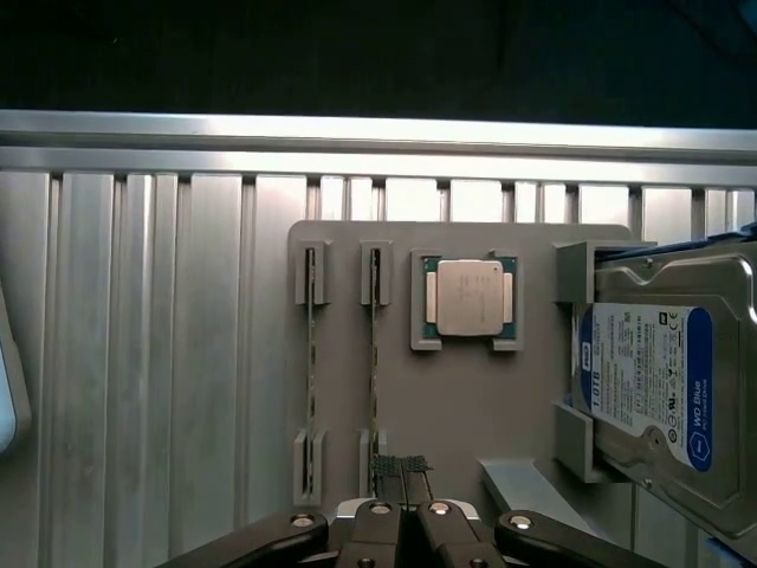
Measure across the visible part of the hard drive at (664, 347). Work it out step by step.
Real size ≈ 10.1 cm
Edges: (664, 249), (664, 499)
Size in the image = 499 - 249 = 250 px
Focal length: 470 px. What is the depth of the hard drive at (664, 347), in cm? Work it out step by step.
Distance from the camera = focal length · real size / size in the image = 470 · 10.1 / 250 = 19.0 cm
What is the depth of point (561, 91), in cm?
113.8
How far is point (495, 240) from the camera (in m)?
0.279
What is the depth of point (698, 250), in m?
0.170
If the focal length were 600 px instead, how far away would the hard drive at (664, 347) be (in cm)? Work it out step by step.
Distance from the camera = focal length · real size / size in the image = 600 · 10.1 / 250 = 24.2 cm
